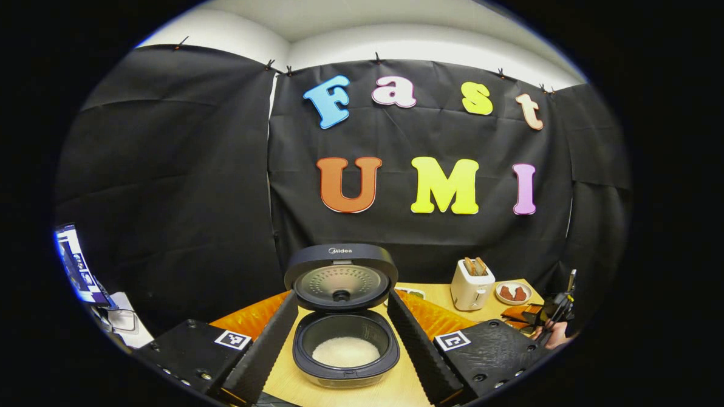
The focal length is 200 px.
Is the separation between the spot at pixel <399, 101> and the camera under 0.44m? no
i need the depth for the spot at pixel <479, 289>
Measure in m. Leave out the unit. 0.489
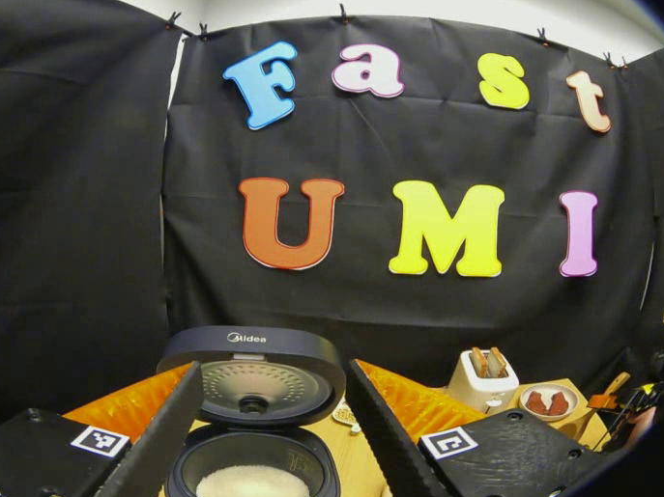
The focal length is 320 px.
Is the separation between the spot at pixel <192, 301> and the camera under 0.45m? no
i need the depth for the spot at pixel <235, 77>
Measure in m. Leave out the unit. 0.856
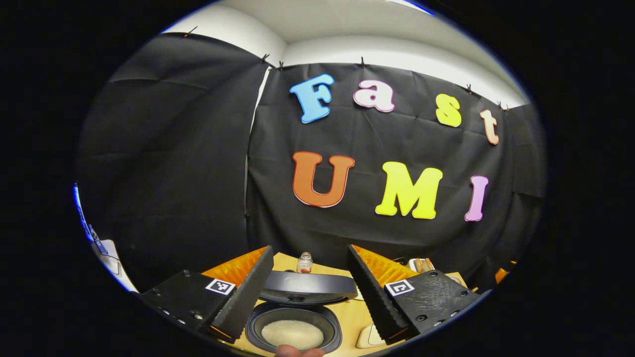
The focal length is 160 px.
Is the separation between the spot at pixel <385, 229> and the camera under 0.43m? no
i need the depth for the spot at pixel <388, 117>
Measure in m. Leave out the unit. 0.680
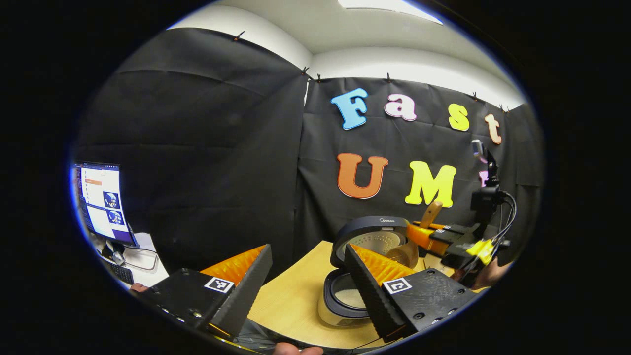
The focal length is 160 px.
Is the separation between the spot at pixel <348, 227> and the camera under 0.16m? no
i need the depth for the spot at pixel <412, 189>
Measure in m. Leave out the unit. 0.808
